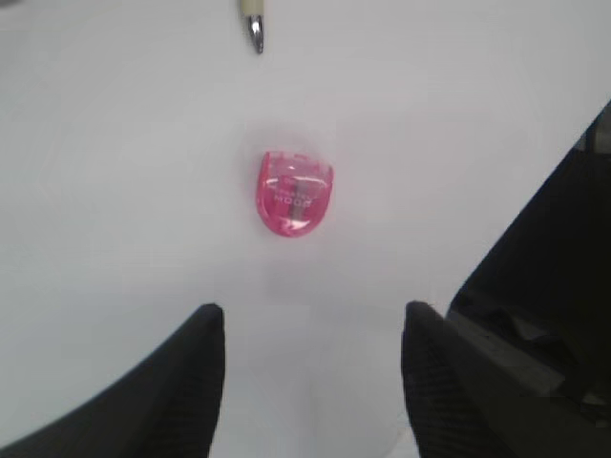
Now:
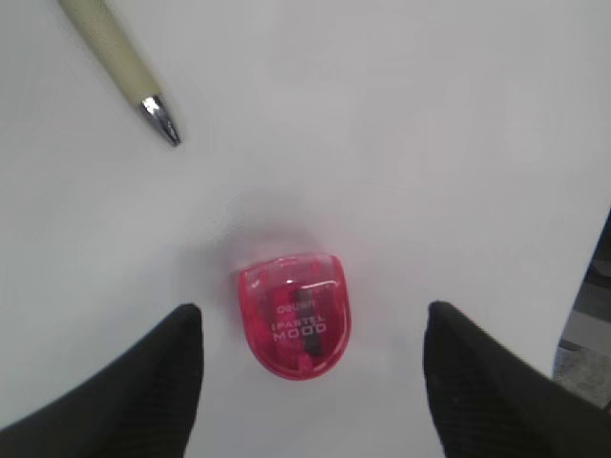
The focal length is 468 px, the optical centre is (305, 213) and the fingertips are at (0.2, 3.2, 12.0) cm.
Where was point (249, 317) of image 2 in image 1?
[263, 182]
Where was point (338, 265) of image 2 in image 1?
[331, 174]
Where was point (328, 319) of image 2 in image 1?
[313, 201]
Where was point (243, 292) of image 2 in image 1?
[265, 165]
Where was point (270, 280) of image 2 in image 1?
[285, 164]
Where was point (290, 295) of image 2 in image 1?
[294, 178]
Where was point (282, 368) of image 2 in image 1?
[272, 221]
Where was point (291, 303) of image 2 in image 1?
[293, 183]
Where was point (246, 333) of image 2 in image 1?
[257, 191]
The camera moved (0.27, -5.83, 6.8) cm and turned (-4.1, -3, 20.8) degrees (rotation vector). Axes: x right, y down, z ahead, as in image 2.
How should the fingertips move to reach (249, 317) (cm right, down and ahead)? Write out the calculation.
Match in image 1: (263, 182)
Lens distortion: small
With the camera's turn undone = (263, 182) rotated by (4.1, 3, -20.8) degrees = (273, 162)
Disparity in y = 162 - 317 = -155 px
Pixels from centre = 162 - 213 = -51 px
Depth = (focal length * move down - pixels from centre * move ahead) / disparity = (468 * (-5.83) - (-51) * 6.8) / (-155) = (-2728.44 - (-346.8)) / (-155) = -2381.64 / (-155) = 15.4 cm
Right of the camera = (x - centre x) * depth / focal length = (249 - 305) * 15.4 / 468 = -1.8 cm
Down from the camera = (y - centre y) * depth / focal length = (317 - 213) * 15.4 / 468 = 3.4 cm
Offset = (right, down, depth) - fingertips = (-1.8, 3.4, 15.4) - (0.2, 3.2, 12.0) = (-2.0, 0.2, 3.4) cm
If I closed now, would that point be between the fingertips? no
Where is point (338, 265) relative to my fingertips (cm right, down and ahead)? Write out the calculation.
Match in image 1: (331, 174)
Lens distortion: small
With the camera's turn undone = (331, 174) rotated by (4.1, 3, -20.8) degrees = (334, 129)
Disparity in y = 129 - 265 = -136 px
Pixels from centre = 129 - 213 = -84 px
Depth = (focal length * move down - pixels from centre * move ahead) / disparity = (468 * (-5.83) - (-84) * 6.8) / (-136) = (-2728.44 - (-571.2)) / (-136) = -2157.24 / (-136) = 15.9 cm
Right of the camera = (x - centre x) * depth / focal length = (338 - 305) * 15.9 / 468 = 1.1 cm
Down from the camera = (y - centre y) * depth / focal length = (265 - 213) * 15.9 / 468 = 1.8 cm
Offset = (right, down, depth) - fingertips = (1.1, 1.8, 15.9) - (0.2, 3.2, 12.0) = (0.9, -1.4, 3.9) cm
If I closed now, would that point be between the fingertips? no
